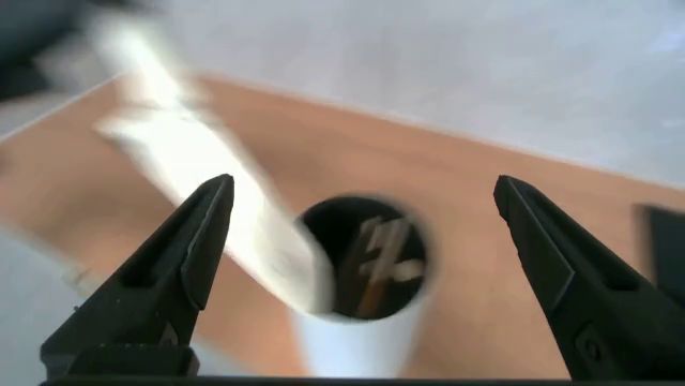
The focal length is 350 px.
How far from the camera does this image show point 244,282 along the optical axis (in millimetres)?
549

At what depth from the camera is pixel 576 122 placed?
603 millimetres

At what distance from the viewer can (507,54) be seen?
22.82 inches

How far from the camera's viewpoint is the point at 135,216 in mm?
674

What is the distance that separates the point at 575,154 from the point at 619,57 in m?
0.186

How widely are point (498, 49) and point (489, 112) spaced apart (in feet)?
0.394

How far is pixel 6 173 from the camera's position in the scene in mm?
807

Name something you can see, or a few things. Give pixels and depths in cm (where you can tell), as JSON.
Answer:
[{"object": "knife holder", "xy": [359, 290], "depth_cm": 31.9}, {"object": "knife blade", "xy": [199, 158]}]

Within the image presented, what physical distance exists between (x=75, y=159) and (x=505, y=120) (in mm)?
971

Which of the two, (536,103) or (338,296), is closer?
(338,296)

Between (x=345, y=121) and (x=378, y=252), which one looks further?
(x=345, y=121)

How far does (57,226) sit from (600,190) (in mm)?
1042

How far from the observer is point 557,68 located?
561mm

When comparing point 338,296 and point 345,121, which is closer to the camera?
point 338,296

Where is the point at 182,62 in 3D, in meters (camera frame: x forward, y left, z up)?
(0.972, 0.445, 0.373)

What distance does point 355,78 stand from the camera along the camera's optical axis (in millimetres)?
754

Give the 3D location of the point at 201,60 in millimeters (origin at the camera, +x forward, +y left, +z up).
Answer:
(937, 377, 365)

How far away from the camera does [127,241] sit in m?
0.628
